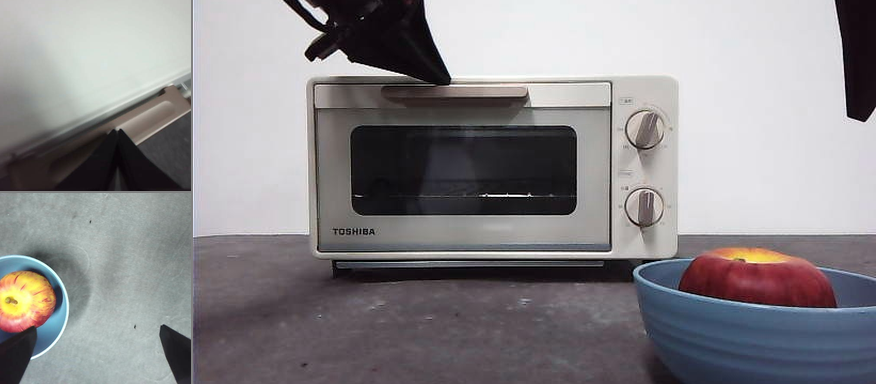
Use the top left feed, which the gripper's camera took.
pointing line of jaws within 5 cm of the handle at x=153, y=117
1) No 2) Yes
2
